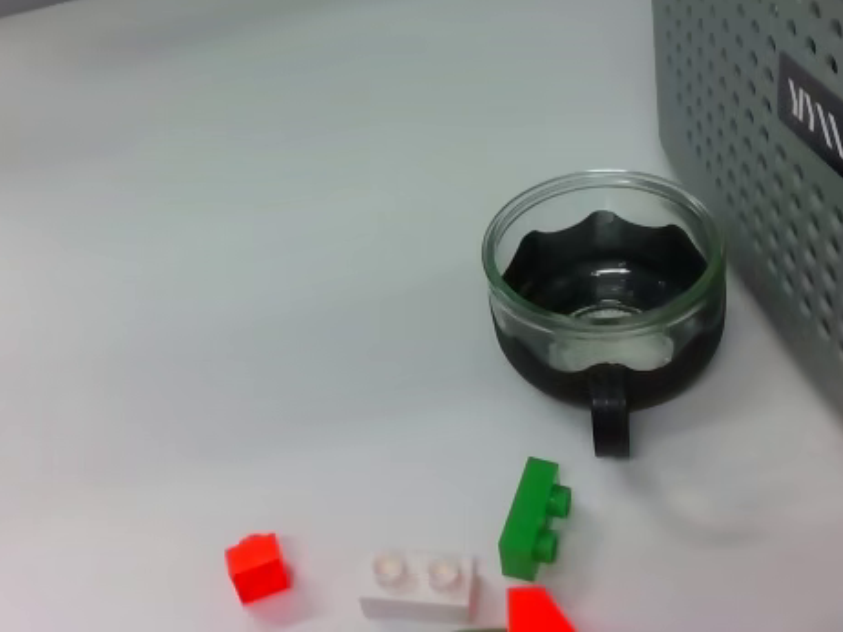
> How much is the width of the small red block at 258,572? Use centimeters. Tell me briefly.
The estimated width of the small red block at 258,572 is 1.5 cm.
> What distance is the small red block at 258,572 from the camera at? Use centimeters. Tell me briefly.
Along the camera's viewing axis, the small red block at 258,572 is 31.8 cm out.
